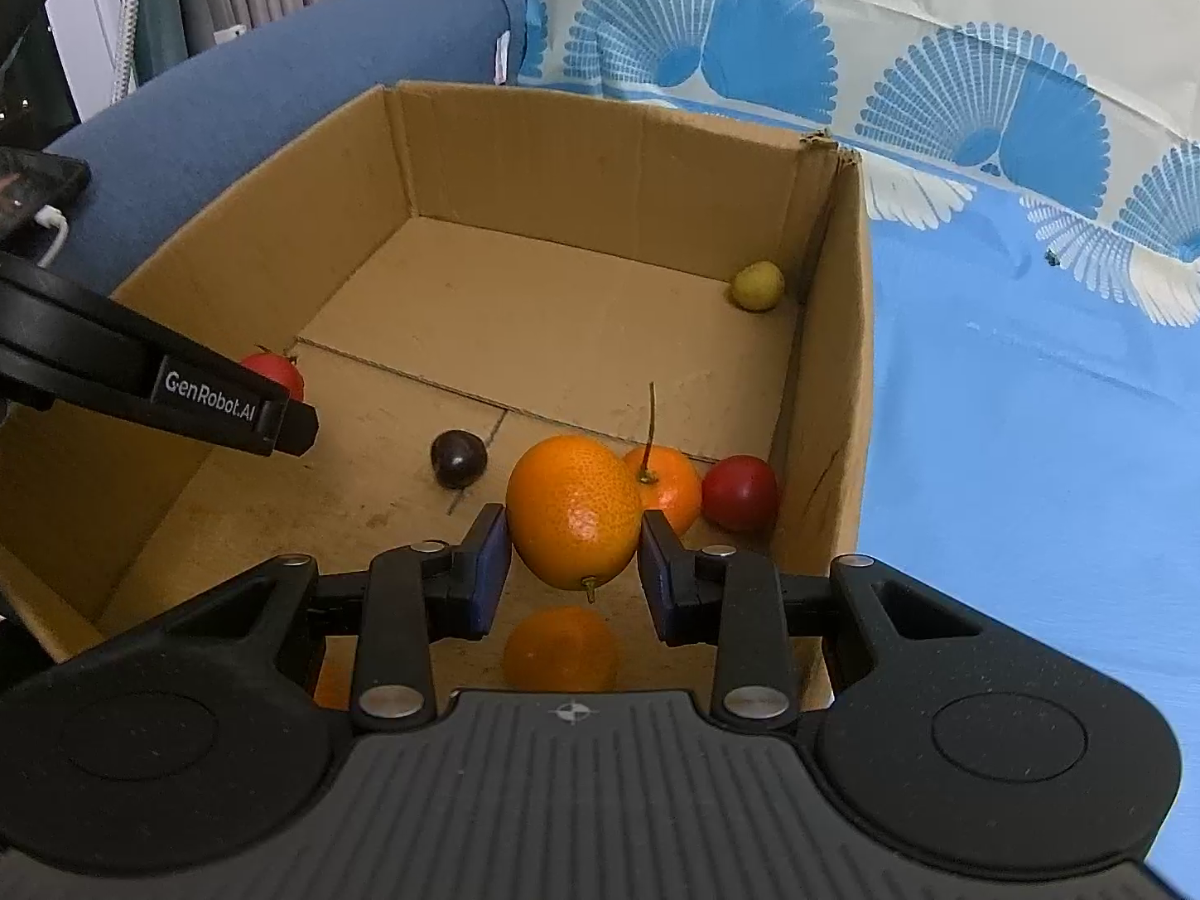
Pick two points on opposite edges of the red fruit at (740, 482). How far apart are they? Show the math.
Actual size ≈ 3.1 cm
Edge pixels: (740, 455), (740, 531)
Apparent size = 531 - 455 = 76 px
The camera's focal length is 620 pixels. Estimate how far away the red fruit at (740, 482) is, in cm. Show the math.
Distance = focal length × actual size / apparent size = 620 × 3.1 / 76 = 25.3 cm
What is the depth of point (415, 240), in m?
0.388
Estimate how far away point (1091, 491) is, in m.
0.266
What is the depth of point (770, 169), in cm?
29.5
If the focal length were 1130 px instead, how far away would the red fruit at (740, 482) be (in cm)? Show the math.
Distance = focal length × actual size / apparent size = 1130 × 3.1 / 76 = 46.1 cm
